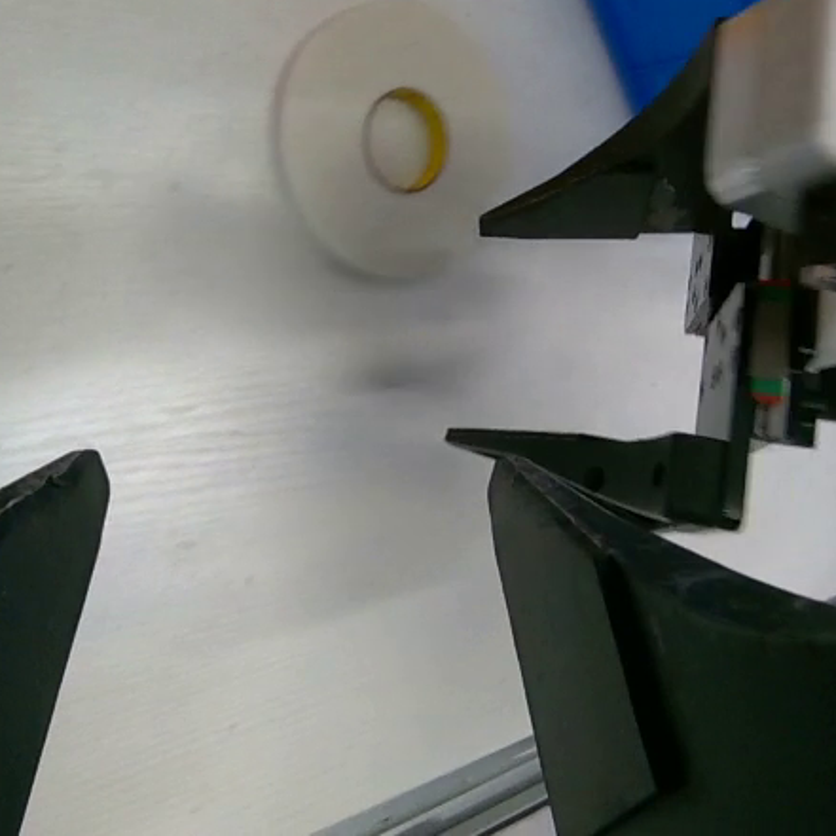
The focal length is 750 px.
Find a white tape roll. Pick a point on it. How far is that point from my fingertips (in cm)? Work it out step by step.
Where the fingertips would meet: pixel (294, 472), depth ~ 14.9 cm
White tape roll: pixel (393, 114), depth ~ 30.8 cm
Ahead = object depth - fingertip depth = 30.8 - 14.9 = 15.9 cm
Right of the fingertips ~ 3.5 cm
Down from the fingertips ~ -13.0 cm
Distance = sqrt(ahead**2 + right**2 + down**2) = sqrt(15.9**2 + 3.5**2 + (-13.0)**2) = 20.8 cm
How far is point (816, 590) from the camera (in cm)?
53.0
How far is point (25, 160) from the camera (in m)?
0.24
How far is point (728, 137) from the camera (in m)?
0.14
